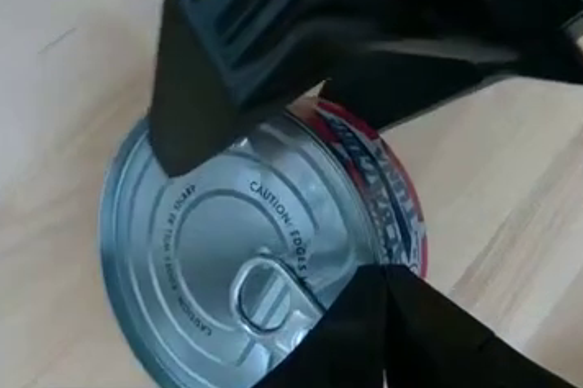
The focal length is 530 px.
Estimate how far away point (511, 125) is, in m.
0.22
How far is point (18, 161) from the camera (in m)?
0.16
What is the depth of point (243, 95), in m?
0.09
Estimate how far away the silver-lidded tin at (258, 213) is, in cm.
13.0
